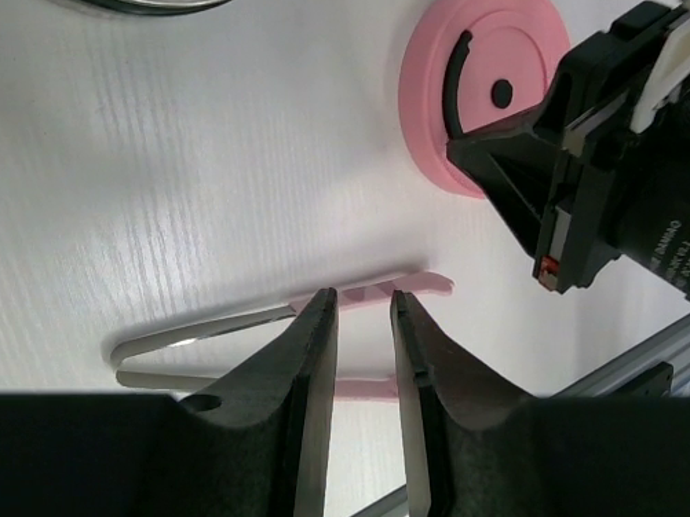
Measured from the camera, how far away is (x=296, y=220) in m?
0.27

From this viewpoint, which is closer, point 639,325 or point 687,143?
point 687,143

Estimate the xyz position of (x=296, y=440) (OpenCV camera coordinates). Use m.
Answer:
(-0.006, 0.023, 0.069)

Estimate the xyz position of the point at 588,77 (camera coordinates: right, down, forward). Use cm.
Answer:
(7.4, -5.5, 15.7)

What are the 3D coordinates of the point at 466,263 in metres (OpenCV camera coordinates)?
(0.078, 0.003, 0.342)

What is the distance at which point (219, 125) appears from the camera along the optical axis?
0.777 feet

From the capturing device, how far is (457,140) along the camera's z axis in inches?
10.19

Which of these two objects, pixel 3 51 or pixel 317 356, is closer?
pixel 317 356

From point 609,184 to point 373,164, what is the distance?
143 mm

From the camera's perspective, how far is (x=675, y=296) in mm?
513

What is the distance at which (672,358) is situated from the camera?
540mm

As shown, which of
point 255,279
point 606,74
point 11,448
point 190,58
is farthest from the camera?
point 255,279

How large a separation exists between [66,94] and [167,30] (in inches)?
1.81

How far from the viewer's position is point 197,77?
0.743ft

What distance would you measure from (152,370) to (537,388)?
0.998 feet

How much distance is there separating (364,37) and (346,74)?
0.02m

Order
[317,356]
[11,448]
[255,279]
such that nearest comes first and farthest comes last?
[11,448], [317,356], [255,279]

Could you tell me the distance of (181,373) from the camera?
258 mm

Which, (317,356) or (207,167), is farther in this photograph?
(207,167)

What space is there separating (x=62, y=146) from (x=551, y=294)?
335 millimetres

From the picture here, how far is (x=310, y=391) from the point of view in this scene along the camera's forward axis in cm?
8.4

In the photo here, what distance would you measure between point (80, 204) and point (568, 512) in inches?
8.79

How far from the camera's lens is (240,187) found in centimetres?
25.0
